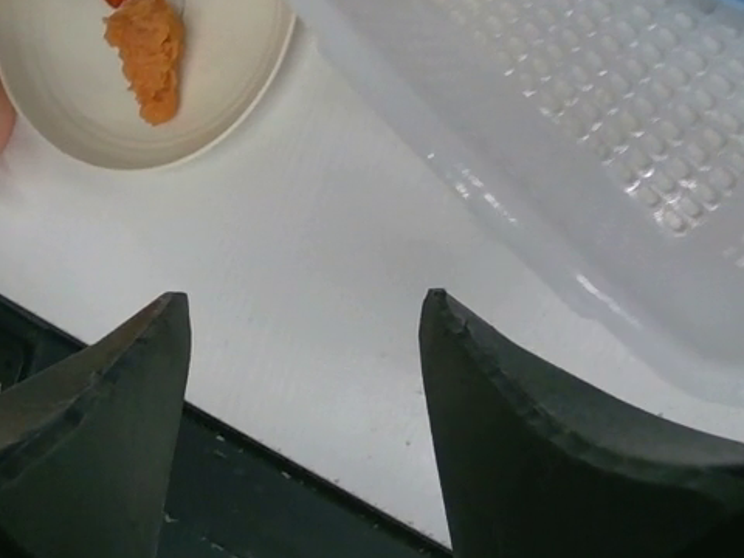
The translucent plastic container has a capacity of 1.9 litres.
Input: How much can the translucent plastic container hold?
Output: It can hold 1.9 litres.
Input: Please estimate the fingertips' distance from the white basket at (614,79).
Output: 9.4 in
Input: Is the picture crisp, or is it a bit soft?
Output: It's a bit soft and grainy, though the main shapes are still clear.
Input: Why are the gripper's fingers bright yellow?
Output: They aren't; they're dark, nearly black.
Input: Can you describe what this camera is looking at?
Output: Two dark gripper fingers reach in from the bottom over a white surface with a dark area along its lower edge. At the top left is a pale round dish holding a lumpy orange item, and at the upper right is a translucent whitish plastic container with a bumpy, grid-like texture. A bit of something skin-toned shows at the left edge.
